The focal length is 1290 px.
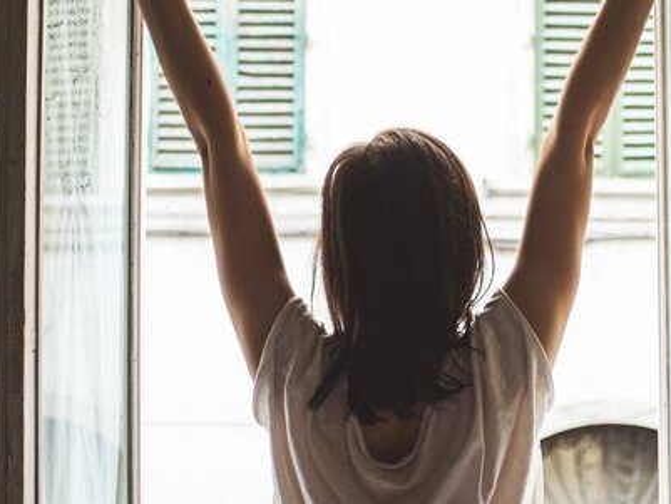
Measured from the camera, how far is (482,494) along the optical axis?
4.62 ft

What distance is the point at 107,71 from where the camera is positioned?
2070 millimetres

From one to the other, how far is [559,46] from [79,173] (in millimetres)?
3201

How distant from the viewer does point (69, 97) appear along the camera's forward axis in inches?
72.0

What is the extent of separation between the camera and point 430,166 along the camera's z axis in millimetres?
1447

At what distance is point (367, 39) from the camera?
4.93 metres

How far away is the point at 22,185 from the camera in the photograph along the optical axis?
1.59 metres

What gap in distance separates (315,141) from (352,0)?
21.8 inches

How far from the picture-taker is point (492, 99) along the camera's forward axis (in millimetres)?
4852

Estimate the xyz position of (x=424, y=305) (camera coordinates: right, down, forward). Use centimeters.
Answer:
(10, 6, 142)

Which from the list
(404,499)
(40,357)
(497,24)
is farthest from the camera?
(497,24)

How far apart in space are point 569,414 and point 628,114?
3.81 feet

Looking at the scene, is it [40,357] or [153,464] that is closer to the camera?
[40,357]

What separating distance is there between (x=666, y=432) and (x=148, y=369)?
322cm

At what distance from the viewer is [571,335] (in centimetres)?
481

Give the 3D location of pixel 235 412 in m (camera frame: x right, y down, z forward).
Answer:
(-0.38, 0.61, 4.98)

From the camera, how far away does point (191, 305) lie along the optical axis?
16.6ft

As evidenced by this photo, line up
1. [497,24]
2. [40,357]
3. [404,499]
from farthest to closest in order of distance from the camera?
[497,24] > [40,357] > [404,499]

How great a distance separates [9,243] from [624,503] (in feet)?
11.9

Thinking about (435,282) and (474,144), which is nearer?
(435,282)

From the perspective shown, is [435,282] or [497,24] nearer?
[435,282]

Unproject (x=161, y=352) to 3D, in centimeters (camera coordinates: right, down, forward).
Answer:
(-67, 39, 506)

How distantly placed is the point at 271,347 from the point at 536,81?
3.54m
